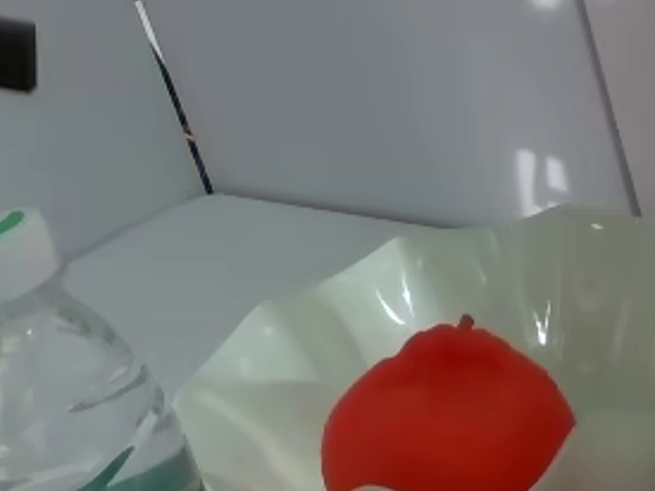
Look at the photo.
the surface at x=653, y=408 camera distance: 54.1 cm
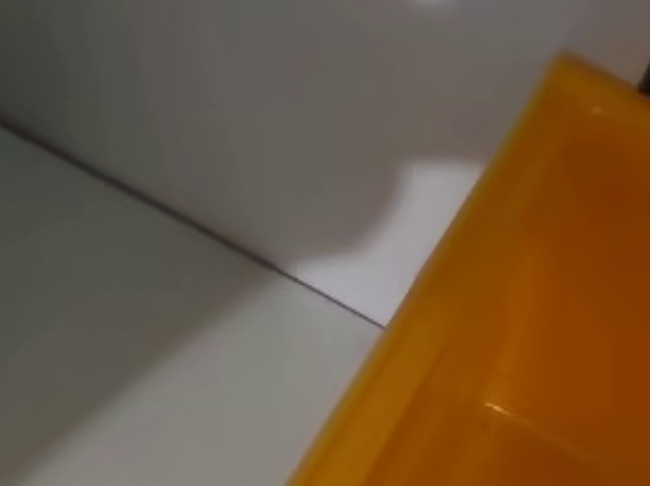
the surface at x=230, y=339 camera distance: 40.7 cm
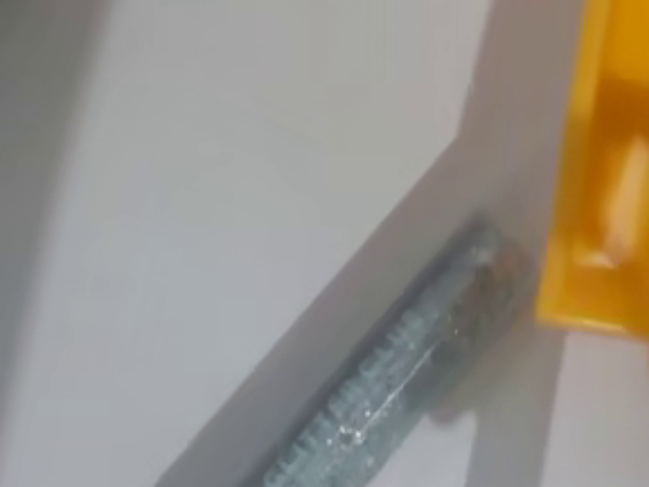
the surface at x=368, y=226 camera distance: 21.9 cm
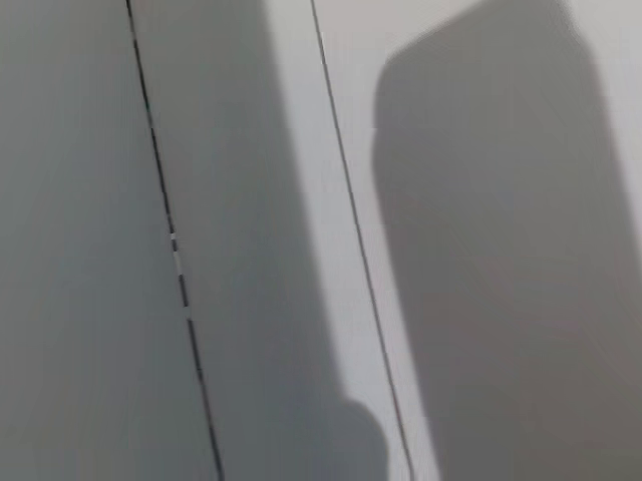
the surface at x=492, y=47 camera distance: 44.1 cm
